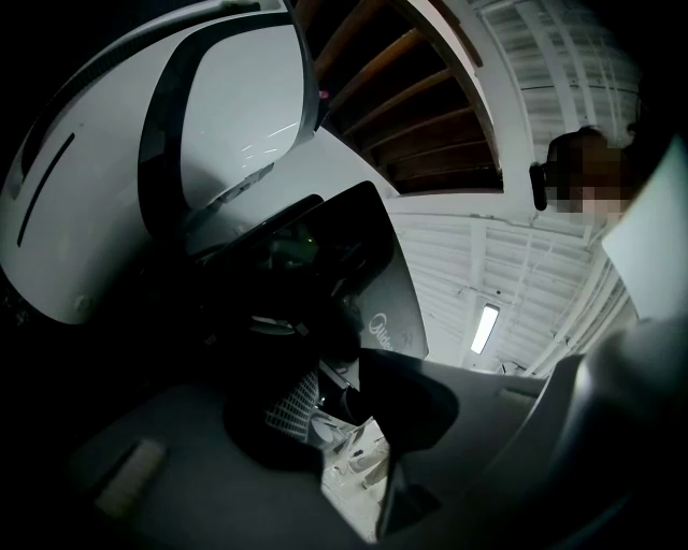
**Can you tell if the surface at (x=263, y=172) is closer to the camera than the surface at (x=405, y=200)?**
yes

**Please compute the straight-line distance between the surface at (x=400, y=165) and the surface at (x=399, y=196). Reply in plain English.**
Best guess: 0.42 m.

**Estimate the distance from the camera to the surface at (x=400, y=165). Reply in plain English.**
I'd estimate 1.56 m.

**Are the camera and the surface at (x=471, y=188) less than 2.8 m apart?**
yes

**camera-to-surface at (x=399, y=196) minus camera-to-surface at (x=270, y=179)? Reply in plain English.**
By about 0.64 m.

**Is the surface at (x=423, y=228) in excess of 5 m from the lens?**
no

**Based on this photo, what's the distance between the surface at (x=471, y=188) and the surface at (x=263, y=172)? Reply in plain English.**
About 1.81 m apart.

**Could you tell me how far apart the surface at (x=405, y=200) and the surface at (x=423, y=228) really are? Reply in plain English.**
Straight line: 0.61 m.

